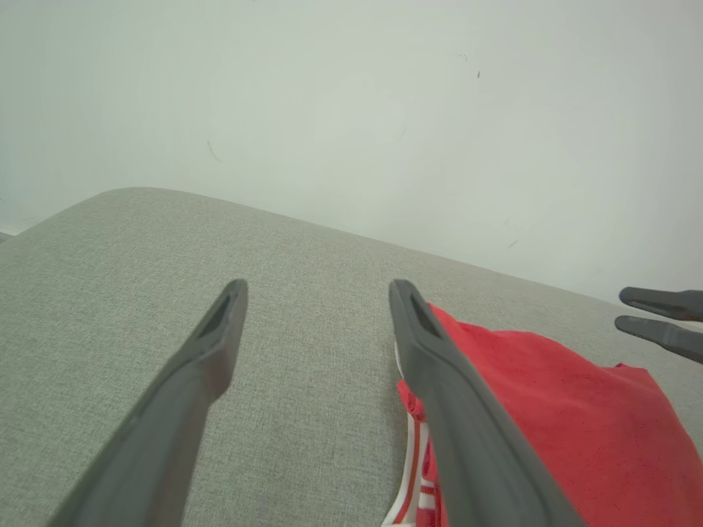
(1) Tell me whether point <92, 297> is closer to the camera than the grey cushion @ <30, 344>.
a. Yes
b. No
Solution: b
(2) Is the distance from the camera to point <619, 132> greater than the distance to the red garment @ <564, 410>?
a. Yes
b. No
Solution: a
(3) What distance separates point <212, 467> from the grey cushion @ <30, 344>?
a. 72 millimetres
b. 146 millimetres
c. 103 millimetres
Solution: b
(4) Report the point-to-point distance between point <359, 472> and the red garment @ <564, 410>.
a. 127 millimetres
b. 77 millimetres
Solution: a
(5) How far does point <61, 280> sit from point <625, 138>?
a. 770 millimetres
b. 490 millimetres
Solution: a
(6) Along the viewing direction, how far away is point <290, 452>?
a. 99 millimetres
b. 202 millimetres
Solution: b
(7) What's the extra depth of point <625, 138> beyond point <212, 467>?
a. 285 millimetres
b. 200 millimetres
c. 404 millimetres
Solution: c
(8) Estimate how far from the lens point <359, 472> is.
a. 205 millimetres
b. 385 millimetres
Solution: a
